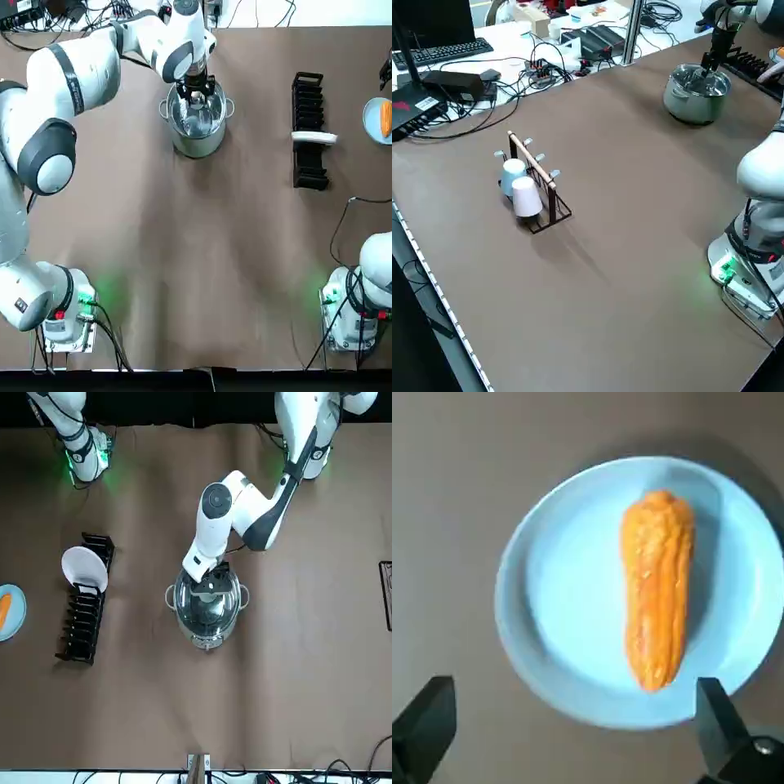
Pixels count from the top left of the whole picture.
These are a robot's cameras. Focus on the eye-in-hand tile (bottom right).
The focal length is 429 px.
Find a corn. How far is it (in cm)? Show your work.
Location: (656, 587)
Endpoints: (626, 591), (688, 591)
Size in pixels = 688 − 626 = 62 px
Real size ≈ 3.6 cm
Depth = focal length × real size / size in pixels = 429 × 3.6 / 62 = 24.9 cm
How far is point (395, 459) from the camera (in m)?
0.26
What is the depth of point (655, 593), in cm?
24.7
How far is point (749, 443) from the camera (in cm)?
26.9
